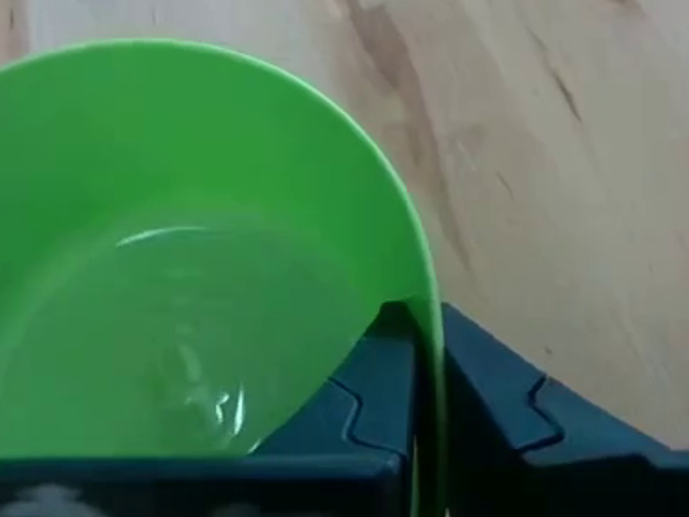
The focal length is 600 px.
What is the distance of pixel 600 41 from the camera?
0.508 ft

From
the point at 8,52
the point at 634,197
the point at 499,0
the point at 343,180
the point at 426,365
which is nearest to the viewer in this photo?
the point at 426,365

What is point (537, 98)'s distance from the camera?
0.152 metres

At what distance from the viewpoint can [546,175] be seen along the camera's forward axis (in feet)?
0.471

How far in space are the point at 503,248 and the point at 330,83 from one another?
0.067 meters

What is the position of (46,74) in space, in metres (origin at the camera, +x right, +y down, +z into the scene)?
(-0.058, -0.036, 0.118)

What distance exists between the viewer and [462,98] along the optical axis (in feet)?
0.510

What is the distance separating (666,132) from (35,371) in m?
0.159

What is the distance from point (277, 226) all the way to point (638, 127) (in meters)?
0.092

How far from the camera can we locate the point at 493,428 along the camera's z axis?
6.6 centimetres

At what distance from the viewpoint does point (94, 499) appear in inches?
1.37

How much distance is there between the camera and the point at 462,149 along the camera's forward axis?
150mm

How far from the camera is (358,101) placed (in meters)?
0.161

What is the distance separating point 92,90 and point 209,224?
38 millimetres

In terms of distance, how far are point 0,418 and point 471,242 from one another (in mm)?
112

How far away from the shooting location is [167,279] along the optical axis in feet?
0.461

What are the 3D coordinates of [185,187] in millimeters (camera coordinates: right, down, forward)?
(-36, -16, 139)

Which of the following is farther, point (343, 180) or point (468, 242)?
point (468, 242)

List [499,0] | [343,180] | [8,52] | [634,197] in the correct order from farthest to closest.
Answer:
1. [8,52]
2. [499,0]
3. [634,197]
4. [343,180]

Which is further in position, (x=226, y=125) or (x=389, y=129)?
(x=389, y=129)

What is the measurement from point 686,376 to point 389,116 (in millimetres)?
93

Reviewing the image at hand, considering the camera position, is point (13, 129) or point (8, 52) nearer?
point (13, 129)

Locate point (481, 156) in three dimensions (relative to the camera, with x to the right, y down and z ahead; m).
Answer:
(0.035, -0.026, 0.148)
